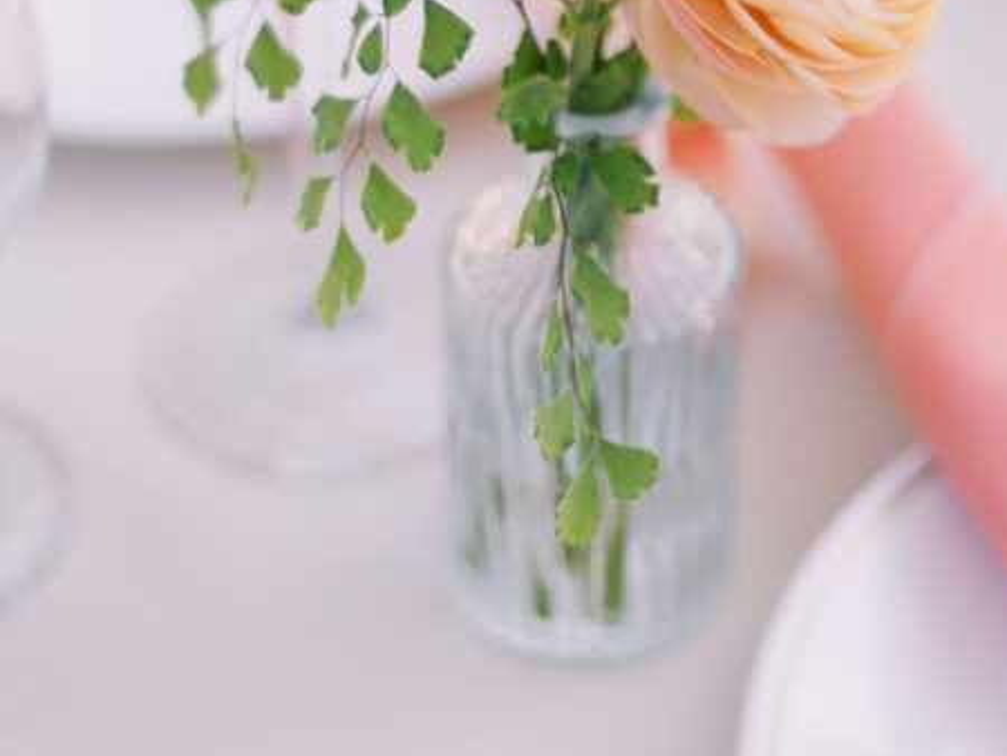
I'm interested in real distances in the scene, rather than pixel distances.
The spot at <565, 681> and the spot at <394, 549> sit about two inches from each other.
The estimated depth of the glass bud vase at <629, 401> from the camera is twenty-six inches.
A straight line from the spot at <891, 752> to the spot at <482, 511> would be four inches long.
The z-distance from the camera to the spot at <891, 752> is twenty-five inches.
The scene depth at the spot at <394, 549> is twenty-seven inches.
